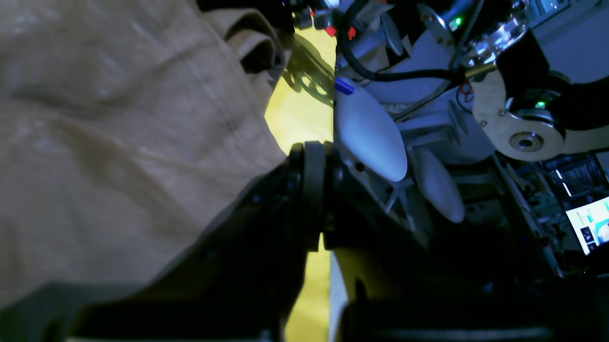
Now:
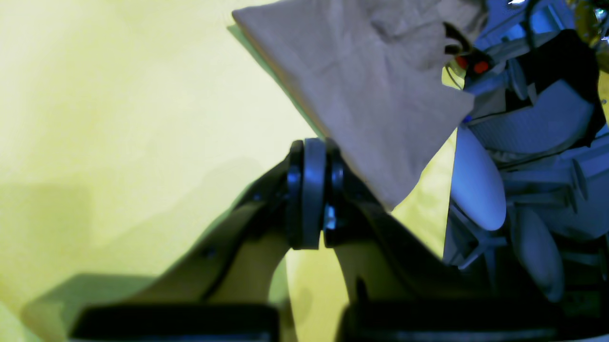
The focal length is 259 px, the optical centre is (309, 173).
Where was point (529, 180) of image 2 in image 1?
[420, 125]
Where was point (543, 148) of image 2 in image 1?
[425, 95]
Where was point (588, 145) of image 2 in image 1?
[460, 85]
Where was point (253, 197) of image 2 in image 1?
on the gripper
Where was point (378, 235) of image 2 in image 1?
on the gripper
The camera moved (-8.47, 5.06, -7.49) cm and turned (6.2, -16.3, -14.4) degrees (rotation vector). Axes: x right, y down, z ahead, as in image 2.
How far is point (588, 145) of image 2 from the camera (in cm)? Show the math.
Same point in image 1: (460, 85)
Lens distortion: too large to triangulate
Estimated depth: about 112.3 cm
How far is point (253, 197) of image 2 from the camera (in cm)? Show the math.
Same point in image 1: it moves with the camera, so can't triangulate
Estimated depth: about 8.5 cm
